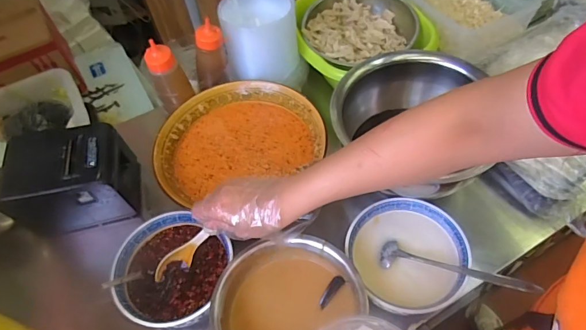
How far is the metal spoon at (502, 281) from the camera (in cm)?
58.5
